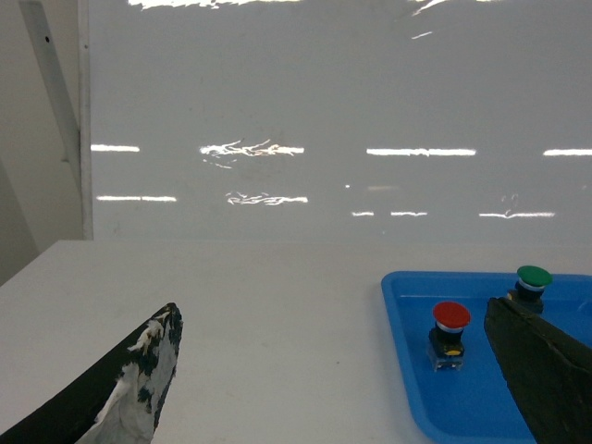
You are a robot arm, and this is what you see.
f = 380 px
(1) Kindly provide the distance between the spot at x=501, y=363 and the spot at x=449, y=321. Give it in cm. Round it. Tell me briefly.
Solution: Around 32 cm.
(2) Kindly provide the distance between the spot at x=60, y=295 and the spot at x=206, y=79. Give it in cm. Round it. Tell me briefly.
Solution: Around 43 cm.
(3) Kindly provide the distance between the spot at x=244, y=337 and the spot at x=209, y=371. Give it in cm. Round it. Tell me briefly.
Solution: Around 6 cm.
